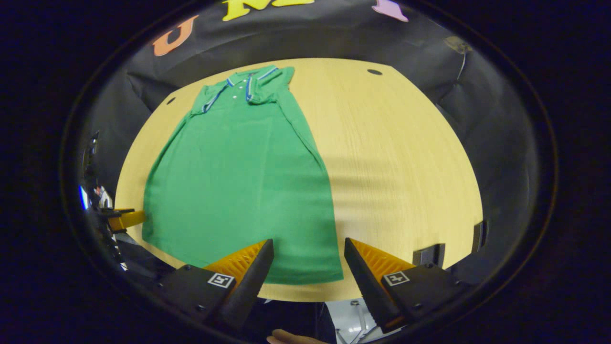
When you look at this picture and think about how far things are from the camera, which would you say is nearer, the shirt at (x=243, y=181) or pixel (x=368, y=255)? pixel (x=368, y=255)
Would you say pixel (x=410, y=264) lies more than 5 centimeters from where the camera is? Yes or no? Yes.
